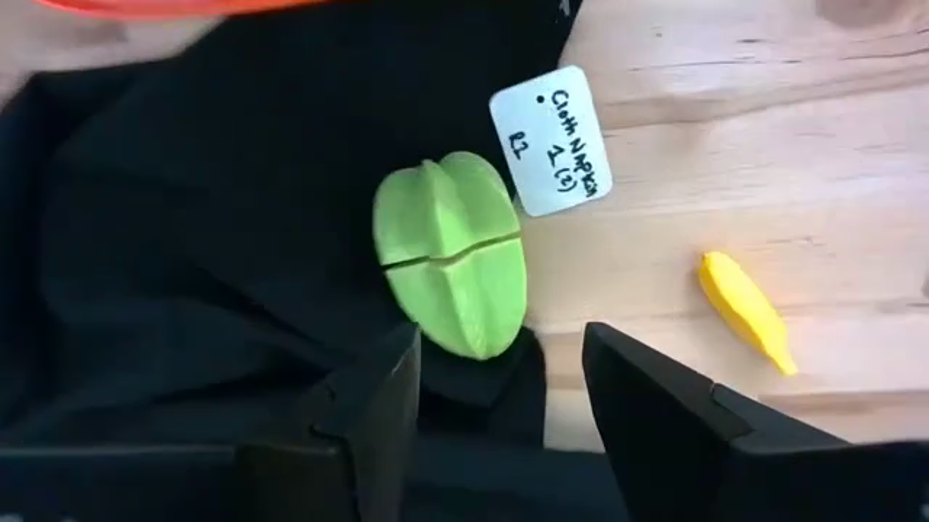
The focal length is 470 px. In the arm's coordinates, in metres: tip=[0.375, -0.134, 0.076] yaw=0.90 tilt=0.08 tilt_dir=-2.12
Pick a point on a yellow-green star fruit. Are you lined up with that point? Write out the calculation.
Yellow-green star fruit: pixel (450, 273)
Going straight down, the gripper lands at: (510, 267)
Error right in the picture ≈ -0.020 m
Error up in the picture ≈ -0.001 m
Picture right, in the arm's axes = (cos(yaw), sin(yaw)) = (cos(0.90), sin(0.90)) = (0.622, 0.783)
Picture up, in the arm's axes = (-sin(yaw), cos(yaw)) = (-0.783, 0.622)
Move = error right · picture right + error up · picture up = -0.020 · (0.622, 0.783) + (-0.001) · (-0.783, 0.622) = (-0.012, -0.016) m
Goal = tip + move = (0.375, -0.134) + (-0.012, -0.016) = (0.363, -0.150) m
Distance to move = √((-0.012)² + (-0.016)²) = 0.02000 m
Lined up (within 0.02 m)? 0.02000 ≥ 0.02, so no
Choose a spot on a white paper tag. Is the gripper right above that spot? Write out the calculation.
White paper tag: pixel (550, 141)
Going straight down, the gripper lands at: (510, 267)
Error right in the picture ≈ 0.014 m
Error up in the picture ≈ 0.038 m
Picture right, in the arm's axes = (cos(yaw), sin(yaw)) = (cos(0.90), sin(0.90)) = (0.622, 0.783)
Picture up, in the arm's axes = (-sin(yaw), cos(yaw)) = (-0.783, 0.622)
Move = error right · picture right + error up · picture up = 0.014 · (0.622, 0.783) + 0.038 · (-0.783, 0.622) = (-0.021, 0.035) m
Goal = tip + move = (0.375, -0.134) + (-0.021, 0.035) = (0.354, -0.099) m
Distance to move = √((-0.021)² + 0.035²) = 0.041 m
Lined up (within 0.02 m)? 0.041 ≥ 0.02, so no
